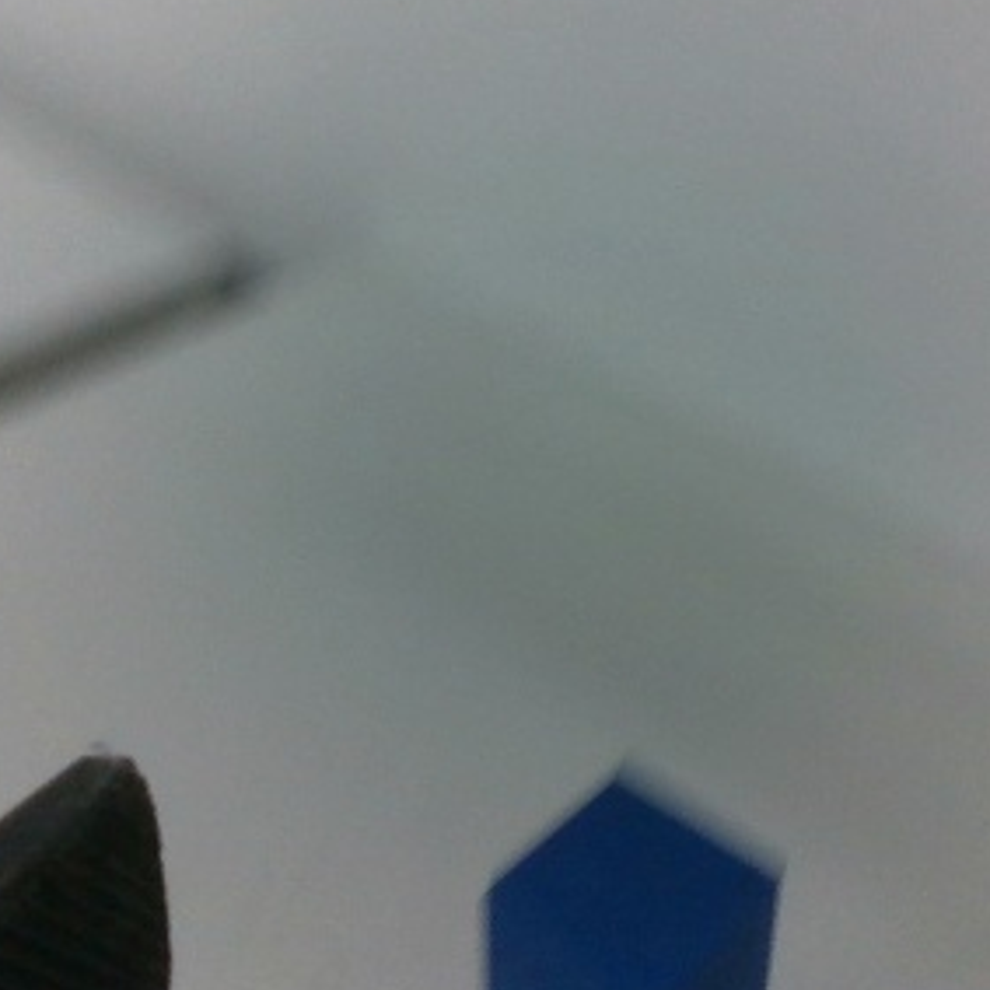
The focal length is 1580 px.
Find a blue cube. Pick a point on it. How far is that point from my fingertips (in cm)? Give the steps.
Where the fingertips would meet: pixel (652, 880), depth ≈ 11.9 cm
Blue cube: pixel (634, 935), depth ≈ 33.9 cm
Ahead = object depth - fingertip depth = 33.9 - 11.9 = 22.0 cm
Right of the fingertips ≈ 0.9 cm
Down from the fingertips ≈ 7.1 cm
Total distance = √(ahead² + right² + down²) = √(22.0² + 0.9² + 7.1²) = 23.1 cm
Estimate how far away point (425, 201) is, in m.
0.840
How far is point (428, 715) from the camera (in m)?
0.606
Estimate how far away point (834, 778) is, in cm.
58.4
